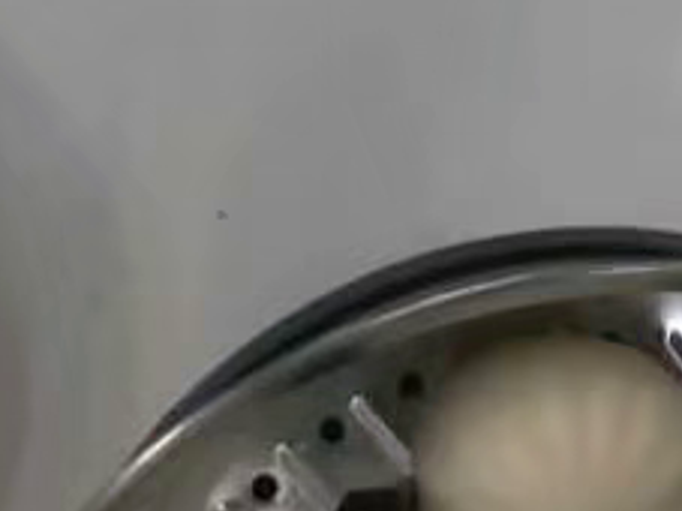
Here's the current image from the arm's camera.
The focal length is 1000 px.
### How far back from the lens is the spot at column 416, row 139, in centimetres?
Roughly 39.5 centimetres.

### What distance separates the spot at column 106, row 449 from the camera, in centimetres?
Roughly 41.7 centimetres.

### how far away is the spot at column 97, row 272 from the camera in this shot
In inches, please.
Roughly 16.2 inches.

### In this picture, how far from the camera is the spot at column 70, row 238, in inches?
Roughly 16.2 inches.

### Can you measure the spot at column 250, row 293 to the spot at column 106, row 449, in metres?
Roughly 0.084 metres.

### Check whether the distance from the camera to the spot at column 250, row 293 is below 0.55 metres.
Yes.

